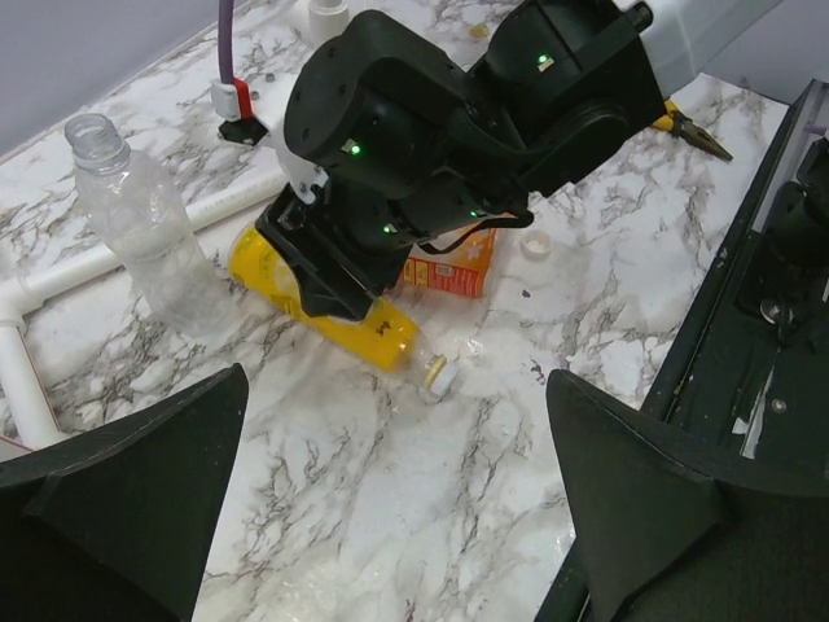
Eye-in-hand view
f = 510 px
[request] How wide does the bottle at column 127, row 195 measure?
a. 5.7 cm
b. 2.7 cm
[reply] a
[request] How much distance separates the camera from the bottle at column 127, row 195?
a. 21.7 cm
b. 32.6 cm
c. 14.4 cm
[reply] b
